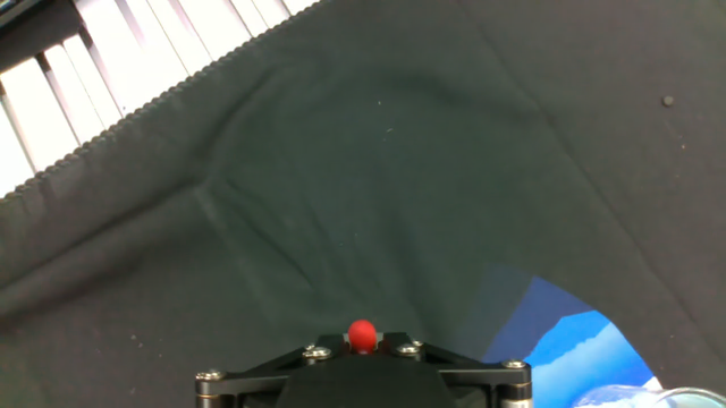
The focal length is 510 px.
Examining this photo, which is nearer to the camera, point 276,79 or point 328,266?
point 328,266

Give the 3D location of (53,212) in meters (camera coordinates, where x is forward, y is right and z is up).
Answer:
(0.392, -0.239, -0.001)

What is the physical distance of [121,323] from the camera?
1.237 feet

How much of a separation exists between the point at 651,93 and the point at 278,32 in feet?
1.081

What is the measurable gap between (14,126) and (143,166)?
11.2 cm

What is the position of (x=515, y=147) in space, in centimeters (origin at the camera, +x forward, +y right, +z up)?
(43.0, 12.4, 5.3)

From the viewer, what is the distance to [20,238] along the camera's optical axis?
1.265ft

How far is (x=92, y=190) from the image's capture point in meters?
0.398

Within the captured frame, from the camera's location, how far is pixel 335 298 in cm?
39.0

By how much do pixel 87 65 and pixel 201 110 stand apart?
0.105 metres

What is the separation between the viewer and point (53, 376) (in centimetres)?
36.6

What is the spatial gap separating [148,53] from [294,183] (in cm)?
17.0

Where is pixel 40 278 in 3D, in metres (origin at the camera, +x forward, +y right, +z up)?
(0.369, -0.235, -0.048)

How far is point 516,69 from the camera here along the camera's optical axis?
448 mm

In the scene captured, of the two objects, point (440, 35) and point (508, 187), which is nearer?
point (508, 187)

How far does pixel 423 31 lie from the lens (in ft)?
1.486

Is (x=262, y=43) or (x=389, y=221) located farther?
(x=262, y=43)

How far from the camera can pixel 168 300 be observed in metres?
0.382

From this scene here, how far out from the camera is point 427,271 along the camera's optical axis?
0.399m

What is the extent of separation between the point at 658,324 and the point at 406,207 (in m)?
0.214

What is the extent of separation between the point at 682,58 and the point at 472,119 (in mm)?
204
